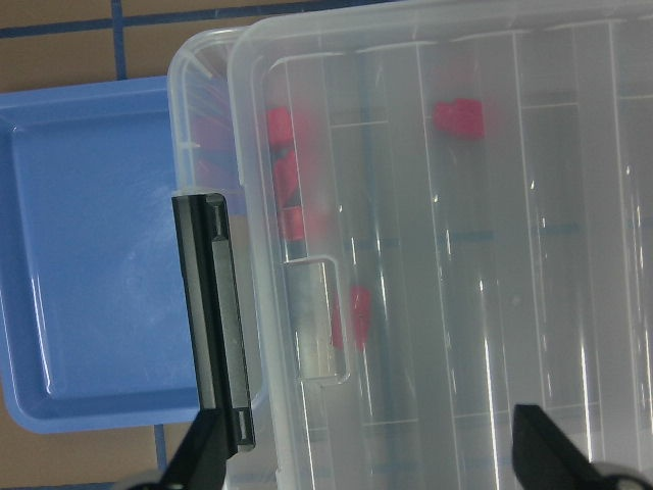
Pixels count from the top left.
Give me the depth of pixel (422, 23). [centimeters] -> about 29.4 centimeters
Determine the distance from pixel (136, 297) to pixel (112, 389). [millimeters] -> about 100 millimeters
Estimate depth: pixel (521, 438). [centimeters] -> about 13.8 centimeters
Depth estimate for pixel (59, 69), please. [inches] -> about 18.4 inches
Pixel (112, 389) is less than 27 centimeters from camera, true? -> no
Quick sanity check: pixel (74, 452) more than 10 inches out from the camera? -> yes
